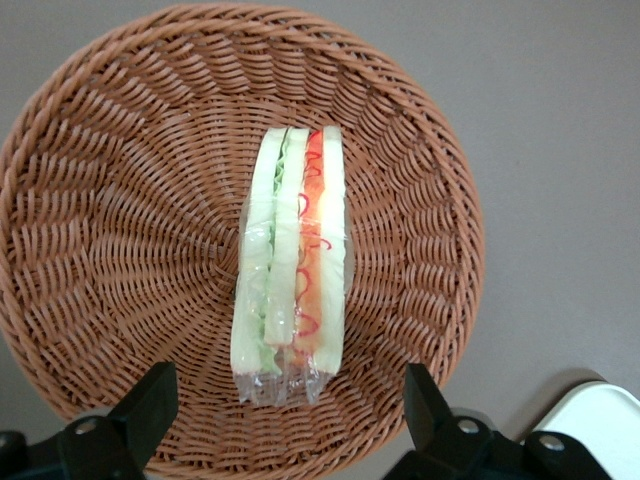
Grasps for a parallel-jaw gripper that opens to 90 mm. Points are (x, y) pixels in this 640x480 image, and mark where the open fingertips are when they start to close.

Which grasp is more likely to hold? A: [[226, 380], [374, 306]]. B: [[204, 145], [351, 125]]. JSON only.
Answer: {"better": "A", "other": "off_balance"}

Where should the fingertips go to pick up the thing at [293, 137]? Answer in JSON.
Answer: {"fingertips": [[211, 304], [380, 293]]}

